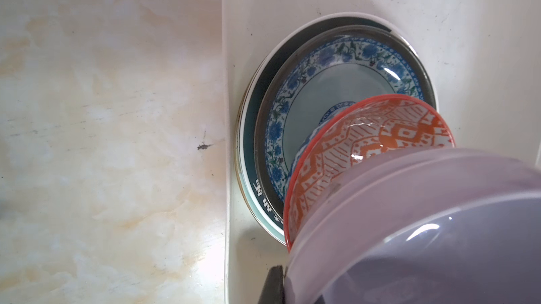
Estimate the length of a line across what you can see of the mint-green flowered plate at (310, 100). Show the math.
Actual span: about 14.4 cm
Edge pixels: (255, 154), (410, 47)
Apparent span = sqrt((410 - 255)^2 + (154 - 47)^2) = 188 px
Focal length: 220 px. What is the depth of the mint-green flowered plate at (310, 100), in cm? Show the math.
Depth = focal length * actual span / apparent span = 220 * 14.4 / 188 = 16.9 cm
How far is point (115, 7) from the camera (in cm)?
15.8
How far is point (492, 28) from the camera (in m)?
0.241
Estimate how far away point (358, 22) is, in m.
0.167
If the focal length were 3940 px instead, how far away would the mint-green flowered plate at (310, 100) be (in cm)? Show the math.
Depth = focal length * actual span / apparent span = 3940 * 14.4 / 188 = 301.8 cm
